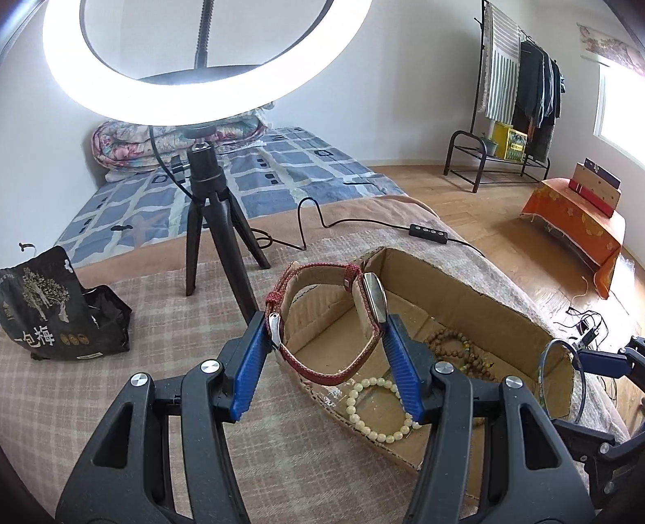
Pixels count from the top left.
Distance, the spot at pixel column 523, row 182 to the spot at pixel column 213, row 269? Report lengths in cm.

286.5 cm

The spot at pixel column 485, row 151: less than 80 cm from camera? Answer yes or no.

no

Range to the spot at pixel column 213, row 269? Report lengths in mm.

It's about 331 mm away.

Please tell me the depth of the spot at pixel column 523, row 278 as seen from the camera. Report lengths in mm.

Its depth is about 805 mm.

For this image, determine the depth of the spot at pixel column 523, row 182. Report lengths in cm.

189.9 cm.

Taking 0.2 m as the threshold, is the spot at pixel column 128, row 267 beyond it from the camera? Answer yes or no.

yes

